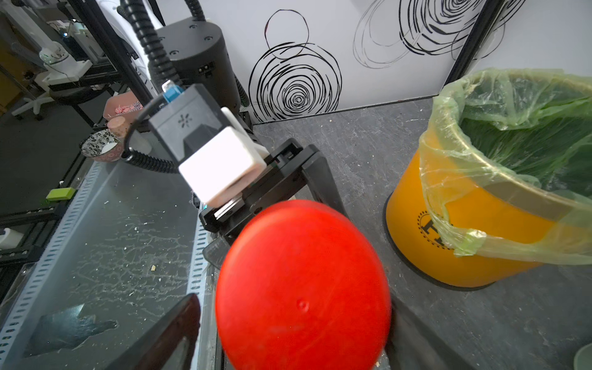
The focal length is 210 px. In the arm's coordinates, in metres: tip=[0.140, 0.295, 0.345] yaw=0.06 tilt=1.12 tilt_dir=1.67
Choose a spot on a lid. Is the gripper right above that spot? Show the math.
Lid: at (302, 285)
Going straight down, the gripper lands at: (291, 301)
Offset right in the image ≈ 0.006 m
Offset up in the image ≈ 0.000 m
Image right, in the arm's axes = (cos(yaw), sin(yaw)) = (cos(0.06), sin(0.06)) = (0.998, 0.060)
Image up, in the arm's axes = (-sin(yaw), cos(yaw)) = (-0.060, 0.998)
Move = offset right * image right + offset up * image up = 0.006 * (0.998, 0.060) + 0.000 * (-0.060, 0.998) = (0.006, 0.000) m
Target = tip + move = (0.140, 0.295) + (0.006, 0.000) = (0.146, 0.295) m
Distance to move = sqrt(0.006^2 + 0.000^2) = 0.006 m
Lined up (within 0.02 m)? 0.006 < 0.02, so yes
